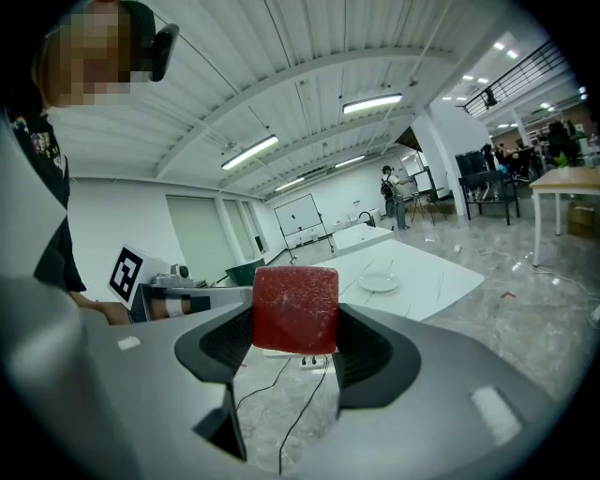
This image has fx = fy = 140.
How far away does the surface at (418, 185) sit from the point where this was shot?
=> 256 cm.
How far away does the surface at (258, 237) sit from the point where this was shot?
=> 520 cm.
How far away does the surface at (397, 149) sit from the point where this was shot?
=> 442 cm.
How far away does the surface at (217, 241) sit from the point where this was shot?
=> 350 cm.
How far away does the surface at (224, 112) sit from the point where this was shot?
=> 135 cm.
